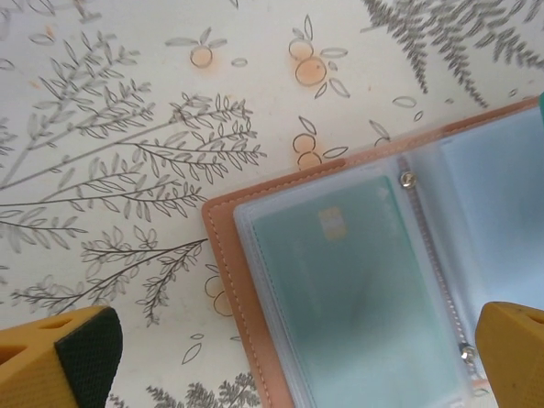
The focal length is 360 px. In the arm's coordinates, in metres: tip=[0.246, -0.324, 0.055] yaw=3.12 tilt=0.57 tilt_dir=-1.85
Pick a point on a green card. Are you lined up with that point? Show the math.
Green card: pixel (341, 275)
Going straight down, the gripper lands at: (282, 298)
Gap right in the image ≈ 0.022 m
Gap up in the image ≈ 0.007 m
Image right, in the arm's axes = (cos(yaw), sin(yaw)) = (cos(3.12), sin(3.12)) = (-1.000, 0.022)
Image up, in the arm's axes = (-sin(yaw), cos(yaw)) = (-0.022, -1.000)
Move = gap right × image right + gap up × image up = 0.022 × (-1.000, 0.022) + 0.007 × (-0.022, -1.000) = (-0.022, -0.007) m
Target = tip + move = (0.246, -0.324) + (-0.022, -0.007) = (0.224, -0.331) m
Length of the move = √((-0.022)² + (-0.007)²) = 0.023 m
Lined up (within 0.02 m)? 0.023 ≥ 0.02, so no
